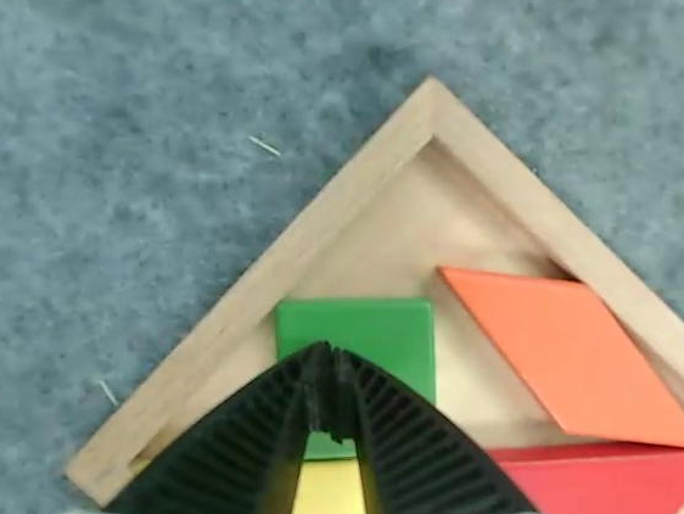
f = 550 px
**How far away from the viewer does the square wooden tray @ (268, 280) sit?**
0.123 m.

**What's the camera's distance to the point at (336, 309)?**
0.122 m.

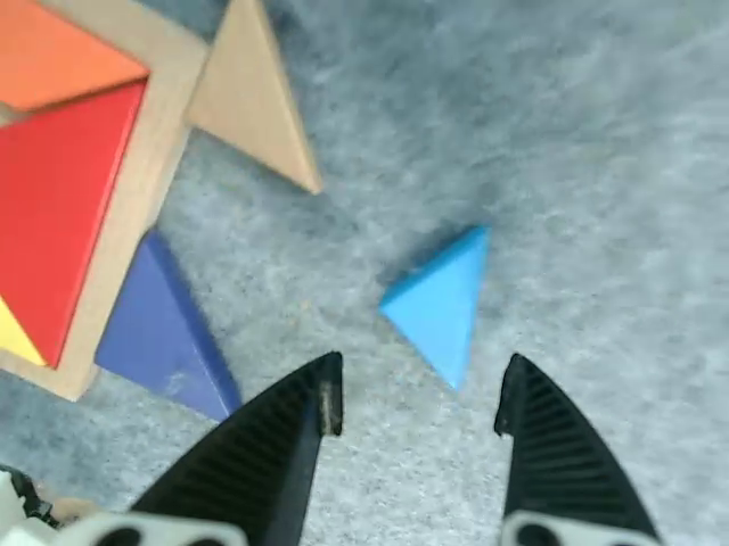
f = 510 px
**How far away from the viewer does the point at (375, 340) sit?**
0.151 m.

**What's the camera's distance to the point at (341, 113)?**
0.122 m.

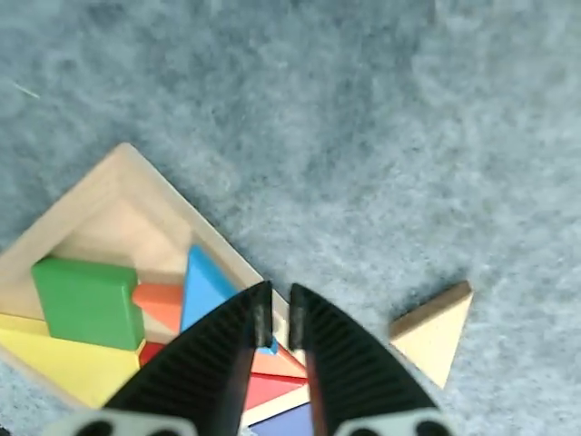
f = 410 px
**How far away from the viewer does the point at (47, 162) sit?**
0.134 m.

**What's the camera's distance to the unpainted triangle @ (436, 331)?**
0.143 m.

